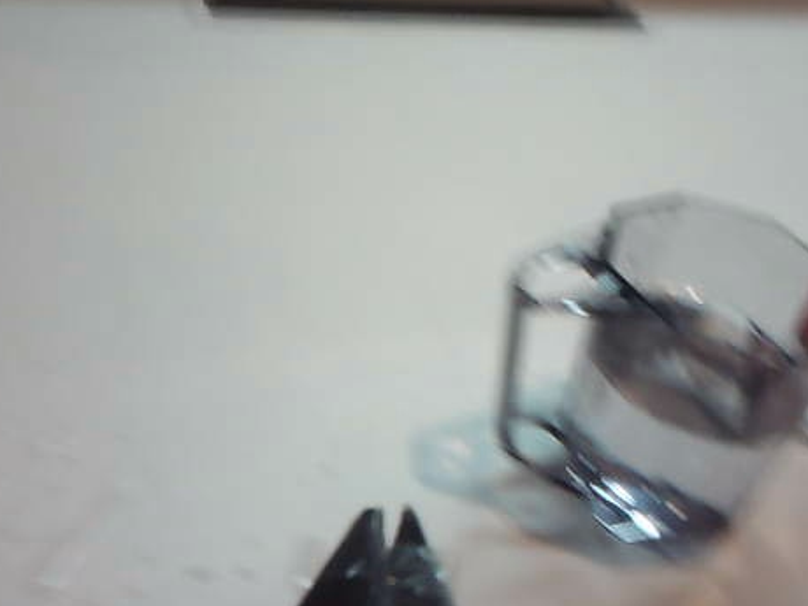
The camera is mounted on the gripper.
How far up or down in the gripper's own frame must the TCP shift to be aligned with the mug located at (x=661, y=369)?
down: 7.2 cm
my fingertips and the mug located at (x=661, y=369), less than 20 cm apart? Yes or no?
yes
